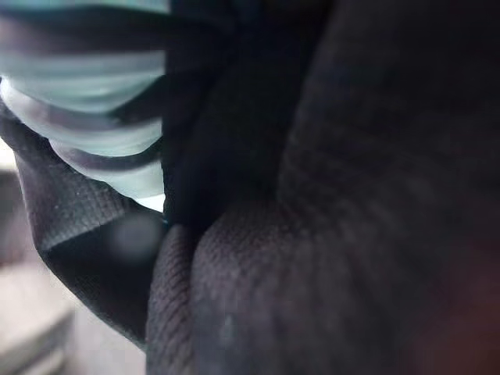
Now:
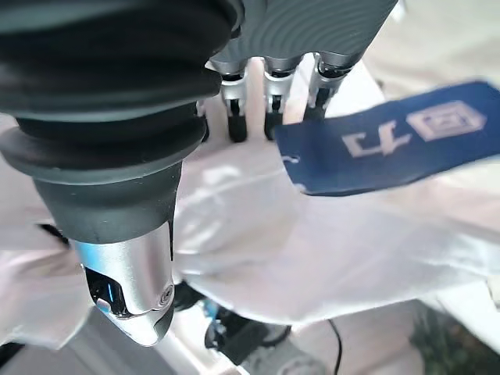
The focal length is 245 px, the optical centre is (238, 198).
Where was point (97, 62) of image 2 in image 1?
moved
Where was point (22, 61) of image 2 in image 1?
moved
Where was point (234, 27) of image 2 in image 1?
moved
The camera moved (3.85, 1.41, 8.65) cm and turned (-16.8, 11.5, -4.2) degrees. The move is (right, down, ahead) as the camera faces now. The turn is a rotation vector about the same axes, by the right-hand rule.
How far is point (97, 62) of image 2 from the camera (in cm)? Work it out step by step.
Match in image 1: it moved, so can't triangulate
Estimated depth: about 4.2 cm
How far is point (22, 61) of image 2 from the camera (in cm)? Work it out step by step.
Match in image 1: it moved, so can't triangulate
Estimated depth: about 3.9 cm
